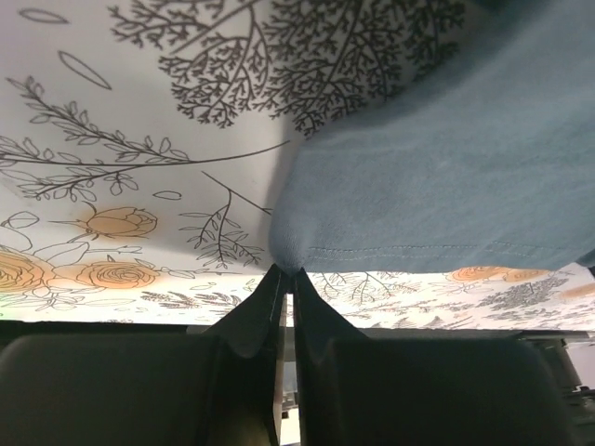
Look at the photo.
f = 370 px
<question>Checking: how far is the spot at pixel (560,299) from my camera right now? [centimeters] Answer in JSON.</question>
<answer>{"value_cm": 28}</answer>
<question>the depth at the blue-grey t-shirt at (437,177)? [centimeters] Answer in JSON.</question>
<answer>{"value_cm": 10}</answer>
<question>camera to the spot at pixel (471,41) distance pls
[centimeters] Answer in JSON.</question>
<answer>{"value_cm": 7}</answer>
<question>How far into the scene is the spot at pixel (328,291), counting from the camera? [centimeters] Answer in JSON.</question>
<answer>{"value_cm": 18}</answer>
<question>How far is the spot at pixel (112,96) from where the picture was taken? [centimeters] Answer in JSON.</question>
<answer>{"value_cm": 7}</answer>
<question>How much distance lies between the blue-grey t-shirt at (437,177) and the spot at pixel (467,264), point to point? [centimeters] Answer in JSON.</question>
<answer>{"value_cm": 8}</answer>
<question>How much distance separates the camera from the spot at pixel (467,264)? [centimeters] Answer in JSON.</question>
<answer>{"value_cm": 17}</answer>
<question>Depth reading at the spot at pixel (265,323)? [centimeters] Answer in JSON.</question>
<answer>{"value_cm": 8}</answer>
